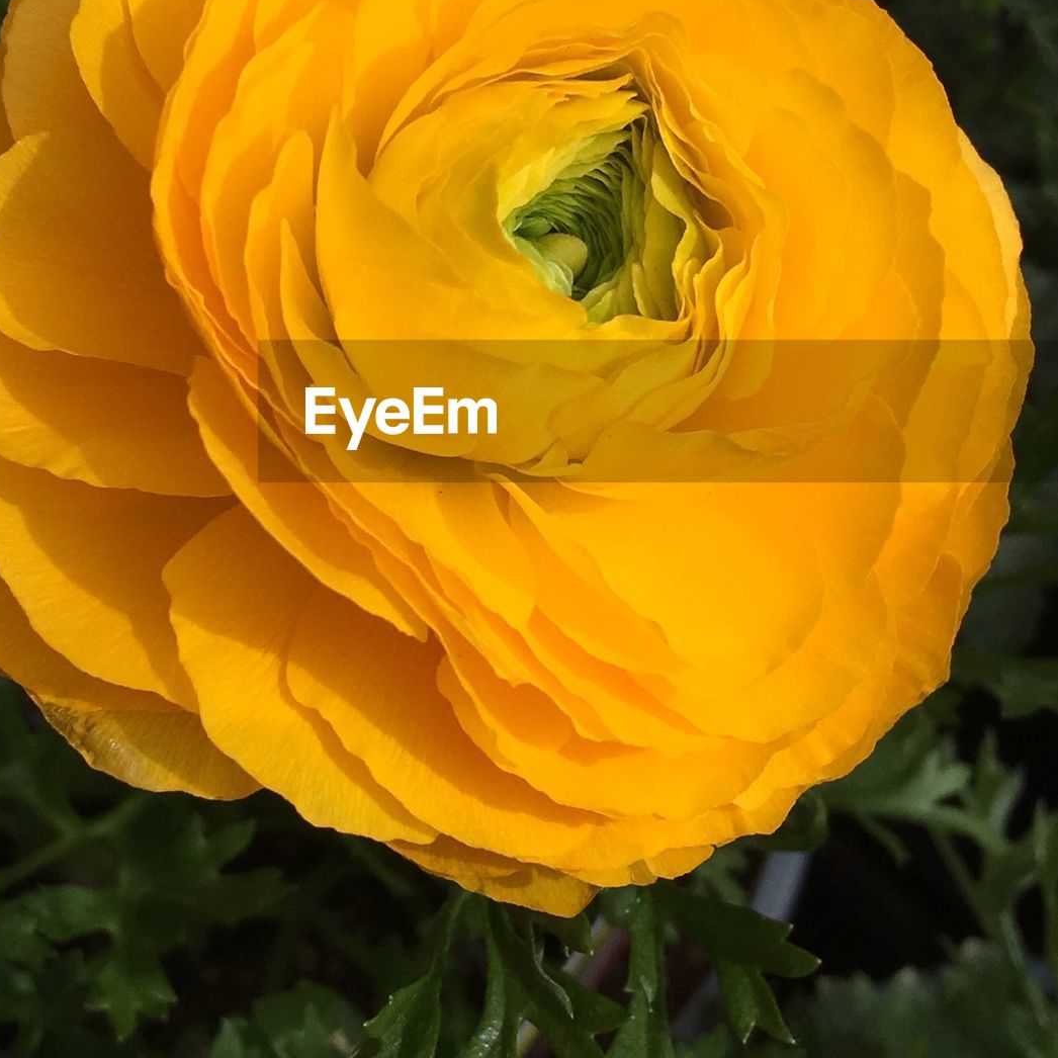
For pixel (719, 571) versus the green leaf at (735, 933), the deeper object is the green leaf at (735, 933).
The distance between the lens and the flower center at (609, 229) is 6.9 inches.
In this image, the depth of the flower's layered petal rosette is roughly 6.7 inches.
From the viewpoint of this photo, pixel (637, 224) is 6.8 inches away.
The 3D distance between the flower's layered petal rosette at (539, 266) and the green leaf at (735, 933) comes to 3.0 inches.
Measured point to point, the flower center at (609, 229) and pixel (710, 216) are 0.4 inches apart.
Pixel (852, 164) is at a depth of 6.4 inches.
